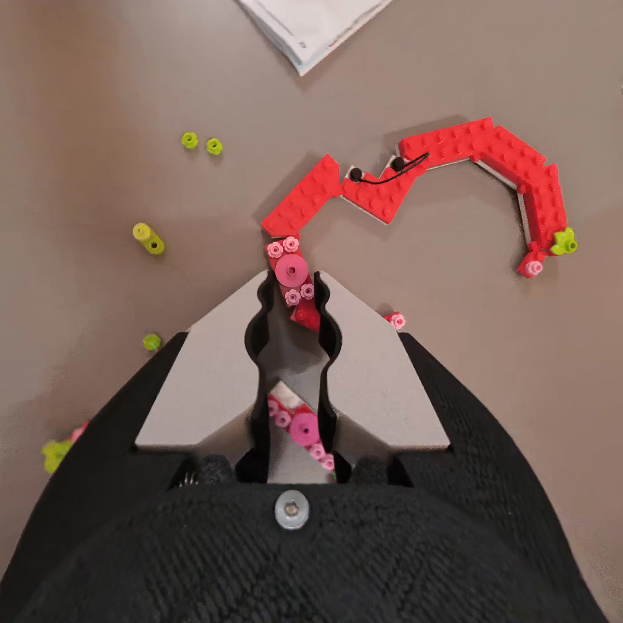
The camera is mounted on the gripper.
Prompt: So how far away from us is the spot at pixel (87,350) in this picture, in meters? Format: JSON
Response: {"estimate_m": 0.142}

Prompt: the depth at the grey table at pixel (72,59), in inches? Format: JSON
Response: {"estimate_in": 5.3}

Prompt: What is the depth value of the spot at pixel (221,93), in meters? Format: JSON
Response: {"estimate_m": 0.147}

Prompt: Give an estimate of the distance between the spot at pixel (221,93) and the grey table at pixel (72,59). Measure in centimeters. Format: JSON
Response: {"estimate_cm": 7.2}

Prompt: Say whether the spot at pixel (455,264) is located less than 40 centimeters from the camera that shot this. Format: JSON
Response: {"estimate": true}

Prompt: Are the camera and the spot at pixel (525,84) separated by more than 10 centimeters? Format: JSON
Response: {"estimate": true}

